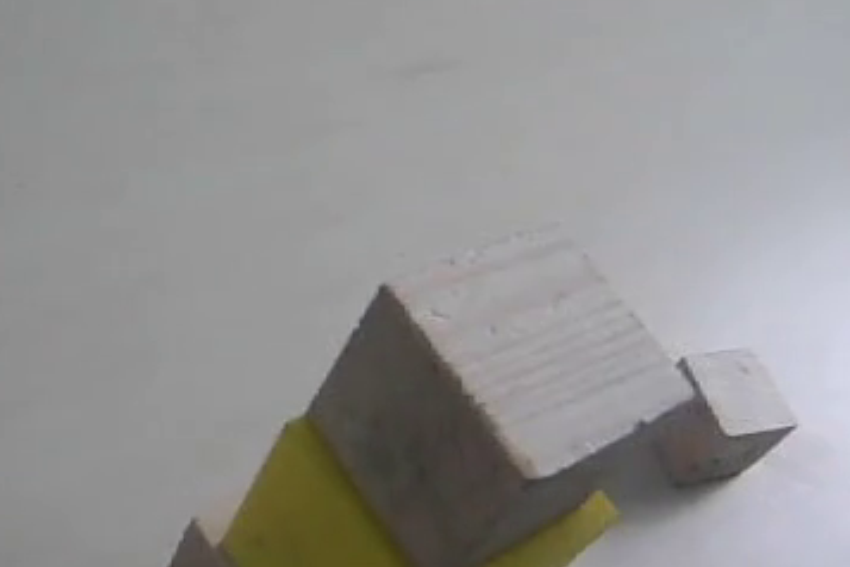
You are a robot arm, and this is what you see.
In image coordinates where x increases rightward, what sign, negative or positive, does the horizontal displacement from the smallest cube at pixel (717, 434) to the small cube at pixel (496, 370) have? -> negative
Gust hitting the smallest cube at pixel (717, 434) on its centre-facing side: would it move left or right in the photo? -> right
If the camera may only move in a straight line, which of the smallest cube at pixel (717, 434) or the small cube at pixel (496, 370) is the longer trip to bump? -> the smallest cube
